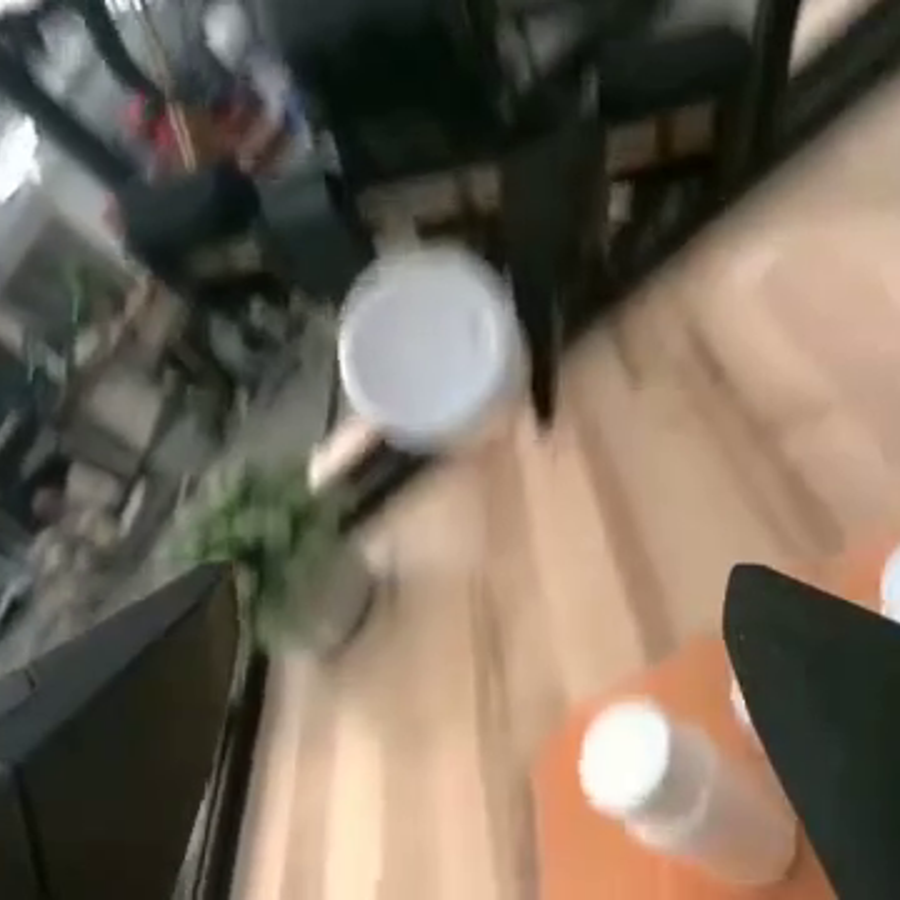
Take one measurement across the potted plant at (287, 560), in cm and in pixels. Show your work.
Actual span: about 14.2 cm
Edge pixels: (216, 486), (356, 632)
Span in the image = sqrt((356 - 216)^2 + (632 - 486)^2) = 202 px
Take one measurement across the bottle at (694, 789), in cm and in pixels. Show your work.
Actual span: about 3.7 cm
Edge pixels: (652, 847), (720, 755)
Span in the image = sqrt((720 - 652)^2 + (847 - 755)^2) = 114 px
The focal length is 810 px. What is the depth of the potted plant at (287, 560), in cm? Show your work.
Distance from the camera = focal length * actual span / span in the image = 810 * 14.2 / 202 = 56.9 cm
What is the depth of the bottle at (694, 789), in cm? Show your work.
Distance from the camera = focal length * actual span / span in the image = 810 * 3.7 / 114 = 26.3 cm
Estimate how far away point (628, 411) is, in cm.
50.3
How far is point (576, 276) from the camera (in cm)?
23.3
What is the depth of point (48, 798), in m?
0.06
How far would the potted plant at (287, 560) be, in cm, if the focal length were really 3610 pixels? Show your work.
Distance from the camera = focal length * actual span / span in the image = 3610 * 14.2 / 202 = 253.8 cm
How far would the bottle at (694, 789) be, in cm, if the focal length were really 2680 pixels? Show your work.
Distance from the camera = focal length * actual span / span in the image = 2680 * 3.7 / 114 = 87.0 cm
